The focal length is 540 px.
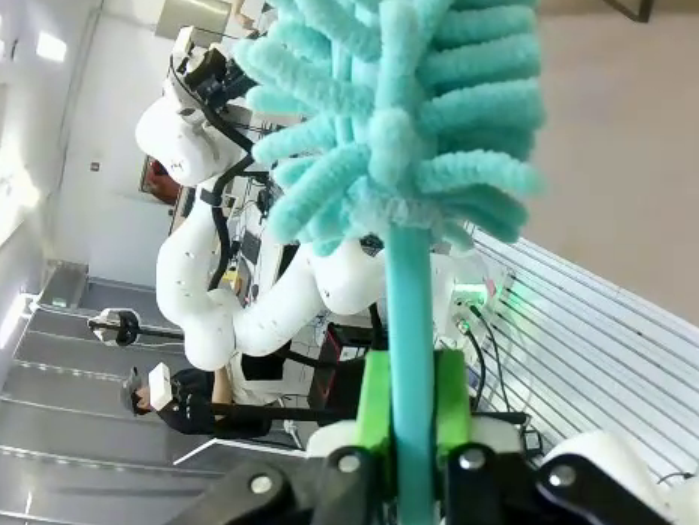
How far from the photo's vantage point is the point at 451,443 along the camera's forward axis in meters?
0.107

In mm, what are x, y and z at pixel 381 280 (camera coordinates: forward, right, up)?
(1059, 61, -35)

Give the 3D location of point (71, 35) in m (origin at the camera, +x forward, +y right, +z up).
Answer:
(4.440, -2.723, 2.151)

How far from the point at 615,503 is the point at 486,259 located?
1.159 metres

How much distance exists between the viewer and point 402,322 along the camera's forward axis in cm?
11.4

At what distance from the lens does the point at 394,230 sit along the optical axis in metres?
0.112

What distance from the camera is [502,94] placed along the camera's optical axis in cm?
10.2

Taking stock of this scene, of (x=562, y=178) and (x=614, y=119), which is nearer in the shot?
(x=614, y=119)

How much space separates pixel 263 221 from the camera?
114.38 inches

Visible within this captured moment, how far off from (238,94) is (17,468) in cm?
330.5

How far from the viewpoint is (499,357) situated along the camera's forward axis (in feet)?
3.655

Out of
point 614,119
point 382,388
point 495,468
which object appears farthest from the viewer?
point 614,119

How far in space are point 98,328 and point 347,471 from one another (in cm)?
258.9

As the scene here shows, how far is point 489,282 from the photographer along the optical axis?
1.173m

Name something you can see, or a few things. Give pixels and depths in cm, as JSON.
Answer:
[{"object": "teal duster", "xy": [399, 78], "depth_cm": 9.8}]

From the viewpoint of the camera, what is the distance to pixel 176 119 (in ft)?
2.991

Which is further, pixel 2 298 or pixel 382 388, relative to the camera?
pixel 2 298
